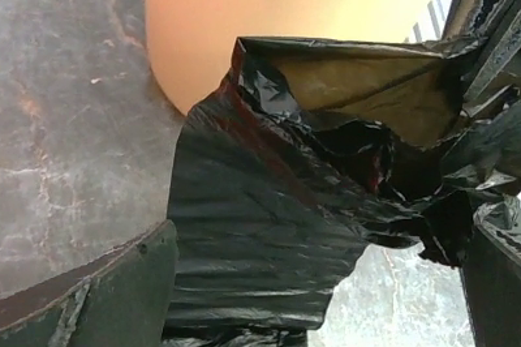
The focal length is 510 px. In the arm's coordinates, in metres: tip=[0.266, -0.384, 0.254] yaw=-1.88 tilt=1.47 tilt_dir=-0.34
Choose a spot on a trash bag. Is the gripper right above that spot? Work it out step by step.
Trash bag: pixel (330, 148)
Going straight down, the gripper lands at: (317, 235)
Offset right in the picture ≈ -0.005 m, after correcting for the viewing angle (in raw pixels, the point is right of the landing spot)
Offset up in the picture ≈ 0.007 m
Picture right, in the arm's axes = (cos(yaw), sin(yaw)) = (cos(-1.88), sin(-1.88)) = (-0.304, -0.953)
Picture up, in the arm's axes = (-sin(yaw), cos(yaw)) = (0.953, -0.304)
Move = offset right × picture right + offset up × picture up = -0.005 × (-0.304, -0.953) + 0.007 × (0.953, -0.304) = (0.008, 0.003) m
Target = tip + move = (0.266, -0.384) + (0.008, 0.003) = (0.274, -0.381) m
Distance to move = √(0.008² + 0.003²) = 0.009 m
Lined up (within 0.02 m)? 0.009 < 0.02, so yes
